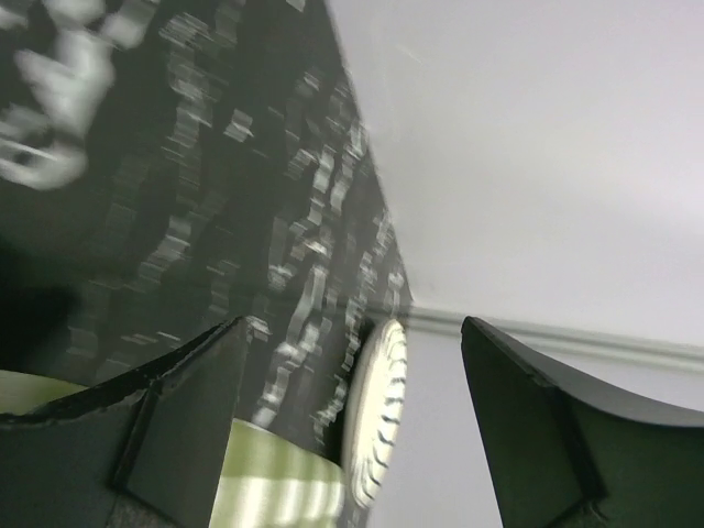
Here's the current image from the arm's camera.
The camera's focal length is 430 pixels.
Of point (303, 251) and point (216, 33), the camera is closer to point (216, 33).
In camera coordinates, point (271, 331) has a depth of 25 cm.
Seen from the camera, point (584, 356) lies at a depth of 64 cm.
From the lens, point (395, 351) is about 54 cm away.
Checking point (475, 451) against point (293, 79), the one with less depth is point (293, 79).
